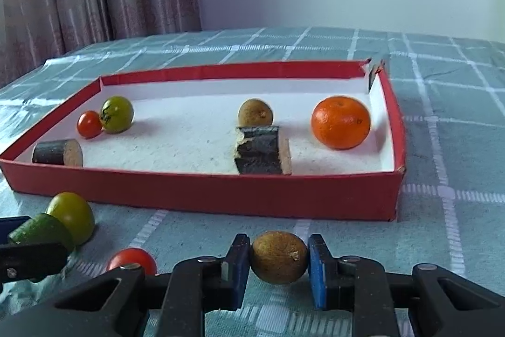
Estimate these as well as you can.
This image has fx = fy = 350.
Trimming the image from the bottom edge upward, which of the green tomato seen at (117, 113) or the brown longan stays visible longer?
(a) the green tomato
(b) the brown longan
(a)
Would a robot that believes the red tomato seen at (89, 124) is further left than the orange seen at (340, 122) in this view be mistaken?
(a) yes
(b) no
(b)
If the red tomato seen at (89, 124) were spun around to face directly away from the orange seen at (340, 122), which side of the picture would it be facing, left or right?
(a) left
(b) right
(a)
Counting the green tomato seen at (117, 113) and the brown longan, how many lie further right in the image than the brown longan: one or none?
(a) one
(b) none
(b)
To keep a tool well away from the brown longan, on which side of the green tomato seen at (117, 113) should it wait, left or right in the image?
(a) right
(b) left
(b)
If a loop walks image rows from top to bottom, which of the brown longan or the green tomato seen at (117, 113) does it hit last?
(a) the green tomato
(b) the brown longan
(b)
